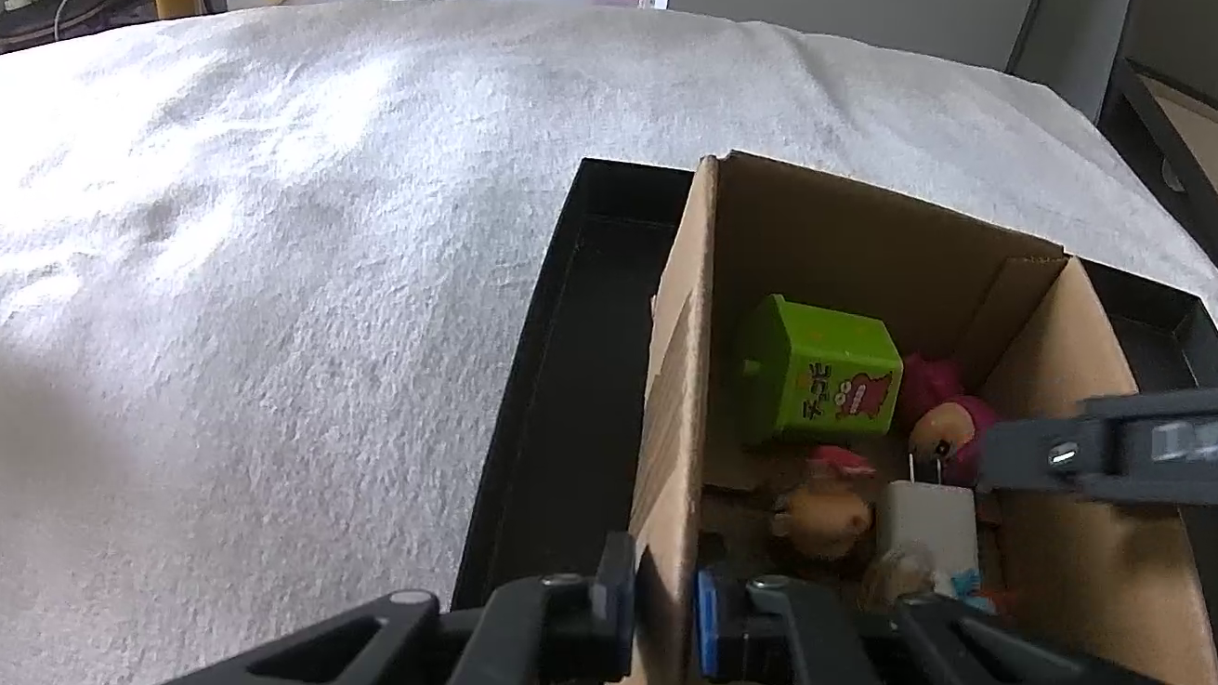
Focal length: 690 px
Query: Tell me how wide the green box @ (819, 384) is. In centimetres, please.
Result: Best guess: 6 cm.
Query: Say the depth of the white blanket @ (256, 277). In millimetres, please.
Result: 306 mm, roughly.
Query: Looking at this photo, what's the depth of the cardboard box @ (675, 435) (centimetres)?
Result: Looks like 16 cm.
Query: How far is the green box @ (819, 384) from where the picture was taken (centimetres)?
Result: Looks like 24 cm.
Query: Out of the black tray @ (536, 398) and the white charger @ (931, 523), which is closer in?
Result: The white charger sits closer.
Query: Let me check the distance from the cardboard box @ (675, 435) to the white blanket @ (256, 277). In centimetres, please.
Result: It comes to 27 cm.
